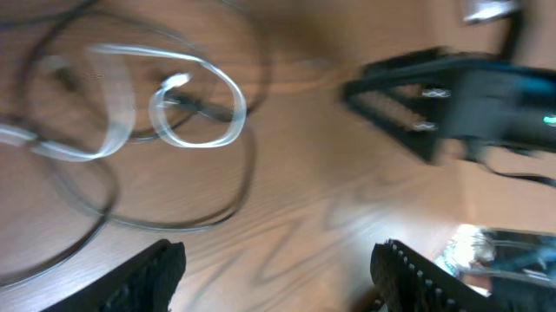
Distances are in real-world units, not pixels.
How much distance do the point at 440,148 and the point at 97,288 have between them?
0.18 m

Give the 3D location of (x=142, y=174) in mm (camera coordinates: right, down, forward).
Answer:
(-140, 19, 288)

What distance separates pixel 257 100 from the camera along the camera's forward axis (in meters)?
0.38

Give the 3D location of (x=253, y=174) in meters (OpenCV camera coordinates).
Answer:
(-0.035, 0.024, 0.371)

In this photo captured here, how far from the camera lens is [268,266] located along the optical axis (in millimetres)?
375

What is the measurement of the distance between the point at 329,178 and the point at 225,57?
0.24 m

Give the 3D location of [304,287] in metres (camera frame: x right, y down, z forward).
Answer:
(0.036, 0.192, 0.412)

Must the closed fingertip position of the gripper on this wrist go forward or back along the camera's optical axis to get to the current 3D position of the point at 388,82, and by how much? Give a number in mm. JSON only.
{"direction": "forward", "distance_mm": 86}

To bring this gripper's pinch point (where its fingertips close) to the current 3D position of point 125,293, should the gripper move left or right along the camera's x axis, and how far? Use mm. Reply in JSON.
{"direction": "left", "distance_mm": 36}

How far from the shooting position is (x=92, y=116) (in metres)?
0.26

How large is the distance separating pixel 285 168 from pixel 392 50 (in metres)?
0.40

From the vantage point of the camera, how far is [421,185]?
2.159ft

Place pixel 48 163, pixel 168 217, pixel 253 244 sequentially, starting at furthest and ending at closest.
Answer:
pixel 253 244 > pixel 168 217 > pixel 48 163

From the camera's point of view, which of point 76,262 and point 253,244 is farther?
point 253,244

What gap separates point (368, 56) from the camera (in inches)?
22.00

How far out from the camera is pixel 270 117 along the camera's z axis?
0.40 meters

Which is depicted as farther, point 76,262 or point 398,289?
point 76,262

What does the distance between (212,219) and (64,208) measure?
14.2cm

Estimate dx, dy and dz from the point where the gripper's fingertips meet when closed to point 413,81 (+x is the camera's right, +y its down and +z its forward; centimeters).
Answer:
(8.3, -8.0, 7.7)

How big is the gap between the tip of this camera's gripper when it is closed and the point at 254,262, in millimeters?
288

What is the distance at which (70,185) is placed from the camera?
9.84 inches

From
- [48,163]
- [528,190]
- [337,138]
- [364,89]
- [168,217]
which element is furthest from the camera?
[528,190]

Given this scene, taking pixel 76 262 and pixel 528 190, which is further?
pixel 528 190

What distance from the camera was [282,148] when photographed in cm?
40.5

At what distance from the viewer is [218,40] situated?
1.157ft

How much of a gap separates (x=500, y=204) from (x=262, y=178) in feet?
2.36

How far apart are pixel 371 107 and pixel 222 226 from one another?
229mm
